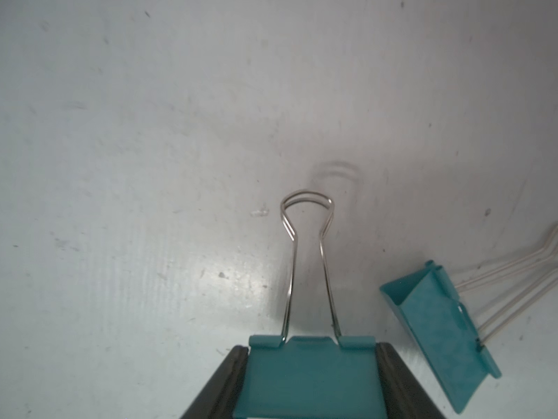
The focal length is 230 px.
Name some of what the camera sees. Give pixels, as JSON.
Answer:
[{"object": "teal binder clip", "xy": [310, 377]}]

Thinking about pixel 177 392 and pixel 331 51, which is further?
pixel 177 392

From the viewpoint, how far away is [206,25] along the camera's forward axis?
95 mm

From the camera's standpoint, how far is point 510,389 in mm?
99

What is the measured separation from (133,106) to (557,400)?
8.70 inches

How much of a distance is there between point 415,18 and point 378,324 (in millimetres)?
115

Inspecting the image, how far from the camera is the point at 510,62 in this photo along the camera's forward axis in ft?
0.27

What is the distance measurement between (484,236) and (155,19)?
0.16 metres

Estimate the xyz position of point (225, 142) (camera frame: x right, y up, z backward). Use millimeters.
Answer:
(-22, 26, -101)

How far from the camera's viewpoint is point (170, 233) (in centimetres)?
11.0

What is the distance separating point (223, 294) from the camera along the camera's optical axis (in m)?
0.11

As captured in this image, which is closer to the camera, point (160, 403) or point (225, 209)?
point (225, 209)

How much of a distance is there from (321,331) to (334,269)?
29 mm

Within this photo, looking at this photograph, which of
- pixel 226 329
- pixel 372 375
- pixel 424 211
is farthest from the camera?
pixel 226 329

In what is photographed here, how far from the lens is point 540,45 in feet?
0.27

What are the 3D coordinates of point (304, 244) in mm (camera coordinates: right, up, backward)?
(12, -15, -103)

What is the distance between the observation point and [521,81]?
0.08 m

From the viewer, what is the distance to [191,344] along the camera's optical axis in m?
0.12
